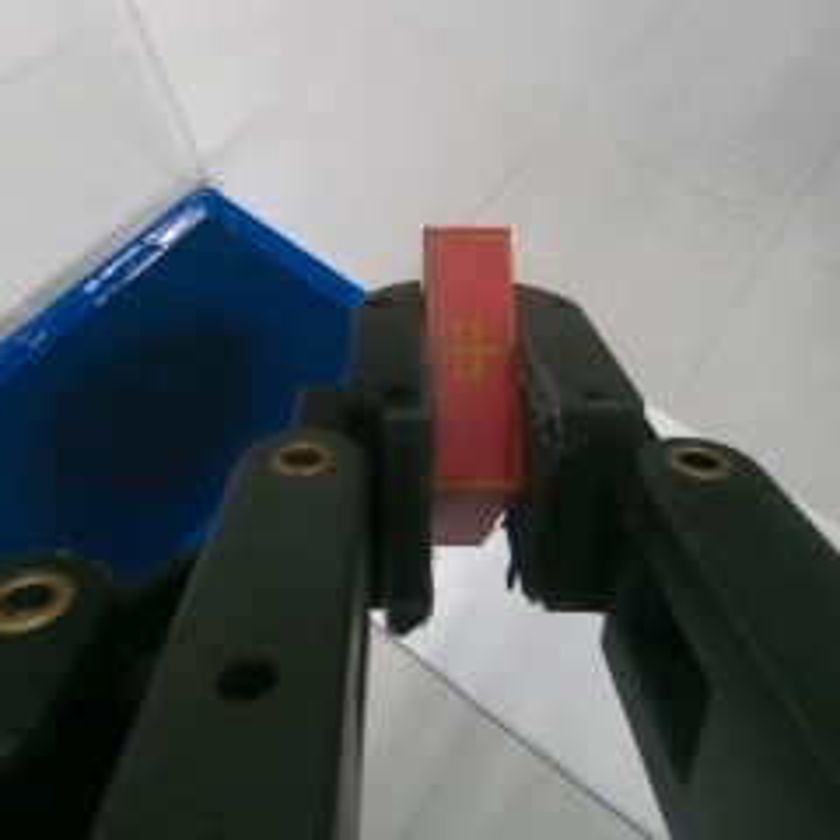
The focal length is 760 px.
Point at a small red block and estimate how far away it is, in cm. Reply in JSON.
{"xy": [470, 267], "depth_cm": 10.7}
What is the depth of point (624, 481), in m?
0.09
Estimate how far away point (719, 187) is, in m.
0.29
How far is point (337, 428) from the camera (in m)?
0.09
